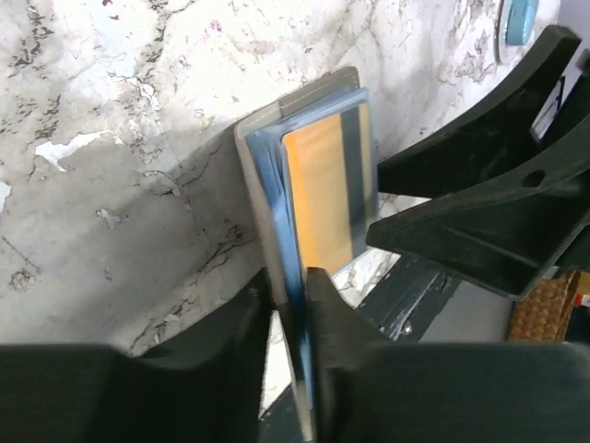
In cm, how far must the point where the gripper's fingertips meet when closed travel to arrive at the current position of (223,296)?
4.6

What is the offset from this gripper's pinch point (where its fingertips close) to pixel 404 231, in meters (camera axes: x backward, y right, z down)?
(-0.043, 0.055, -0.016)

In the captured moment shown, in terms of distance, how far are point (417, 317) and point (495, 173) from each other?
0.187 metres

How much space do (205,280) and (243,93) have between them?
0.079 meters

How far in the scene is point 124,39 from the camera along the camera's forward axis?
123 millimetres

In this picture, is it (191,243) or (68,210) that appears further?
(191,243)

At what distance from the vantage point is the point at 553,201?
16.5 centimetres

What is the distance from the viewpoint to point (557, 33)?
0.595 ft

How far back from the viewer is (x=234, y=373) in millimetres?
67

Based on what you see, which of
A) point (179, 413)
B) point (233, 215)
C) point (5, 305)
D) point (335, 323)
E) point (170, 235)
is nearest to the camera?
point (179, 413)

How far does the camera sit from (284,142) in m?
0.161

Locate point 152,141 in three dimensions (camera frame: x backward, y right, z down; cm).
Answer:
(-13.8, -4.9, -2.7)

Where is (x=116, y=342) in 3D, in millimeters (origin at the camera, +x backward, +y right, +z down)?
(-146, -65, 44)

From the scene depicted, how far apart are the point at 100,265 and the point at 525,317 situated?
0.816 metres

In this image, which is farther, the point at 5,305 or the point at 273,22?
the point at 273,22

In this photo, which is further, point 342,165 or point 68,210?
point 342,165

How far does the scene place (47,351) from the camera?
3.4 centimetres

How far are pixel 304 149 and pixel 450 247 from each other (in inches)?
3.42

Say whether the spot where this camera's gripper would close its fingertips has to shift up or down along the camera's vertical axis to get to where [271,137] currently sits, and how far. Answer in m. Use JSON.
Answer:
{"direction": "up", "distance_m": 0.053}

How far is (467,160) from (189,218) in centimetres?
15.7

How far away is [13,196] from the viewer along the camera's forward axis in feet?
0.367

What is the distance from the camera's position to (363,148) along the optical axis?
0.200 meters

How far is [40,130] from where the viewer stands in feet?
0.370

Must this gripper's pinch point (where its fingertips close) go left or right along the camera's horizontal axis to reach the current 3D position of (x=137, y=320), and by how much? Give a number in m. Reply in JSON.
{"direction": "left", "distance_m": 0.057}

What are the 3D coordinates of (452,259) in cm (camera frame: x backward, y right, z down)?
(-19.8, 7.9, 1.9)

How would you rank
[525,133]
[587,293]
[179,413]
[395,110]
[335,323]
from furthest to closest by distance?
[587,293] → [395,110] → [525,133] → [335,323] → [179,413]

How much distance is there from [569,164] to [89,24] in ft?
0.555
